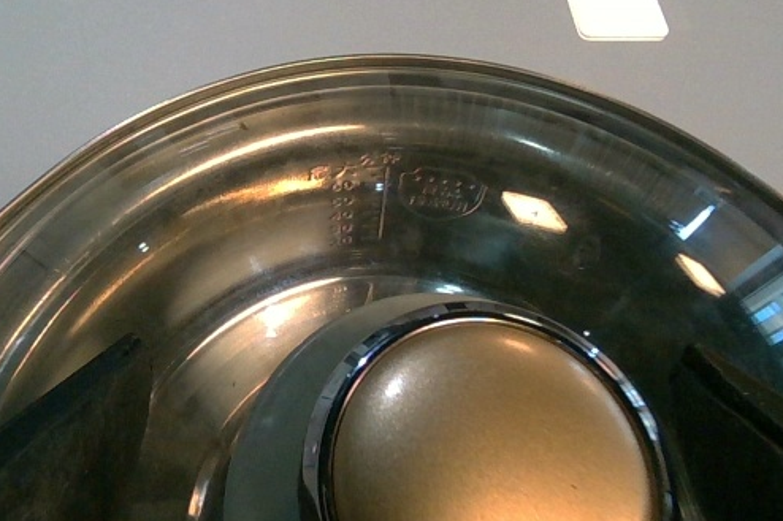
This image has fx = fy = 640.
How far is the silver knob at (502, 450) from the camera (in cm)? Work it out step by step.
Physical span ≈ 4.5 cm
Edges: (305, 450), (658, 450)
Span in the image = 658 - 305 = 353 px
Depth = focal length × physical span / span in the image = 640 × 4.5 / 353 = 8.2 cm
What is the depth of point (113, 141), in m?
0.16
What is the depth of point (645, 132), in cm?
16.5
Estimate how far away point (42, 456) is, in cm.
7.3
